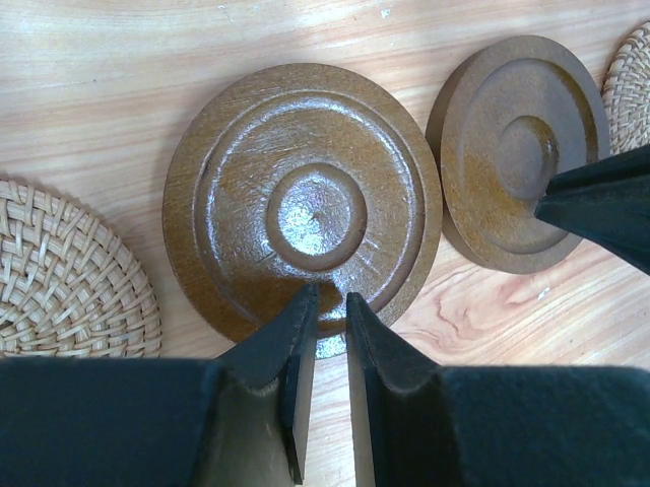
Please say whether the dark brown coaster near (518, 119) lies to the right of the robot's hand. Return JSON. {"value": true}
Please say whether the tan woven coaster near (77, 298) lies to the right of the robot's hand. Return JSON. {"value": false}
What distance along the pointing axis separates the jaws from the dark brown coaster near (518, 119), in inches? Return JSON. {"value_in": 3.3}
